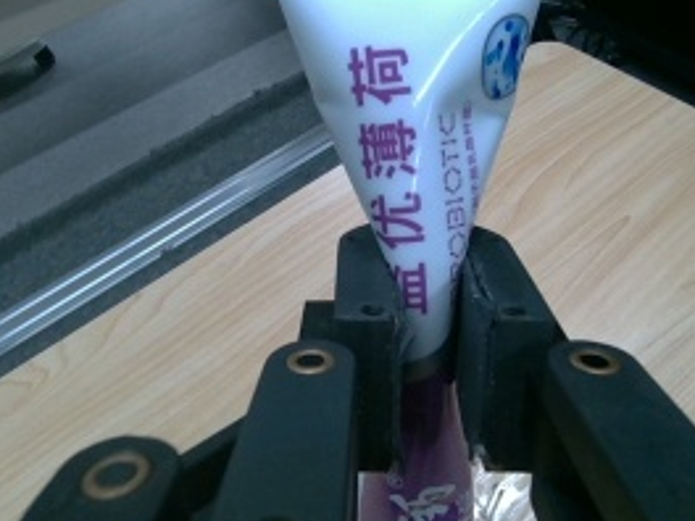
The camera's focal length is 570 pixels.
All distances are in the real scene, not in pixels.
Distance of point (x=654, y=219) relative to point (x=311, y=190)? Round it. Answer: I'd say 10 in.
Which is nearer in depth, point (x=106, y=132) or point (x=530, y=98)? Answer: Should be point (x=530, y=98).
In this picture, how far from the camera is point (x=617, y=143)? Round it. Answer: The camera is 17 in from point (x=617, y=143).
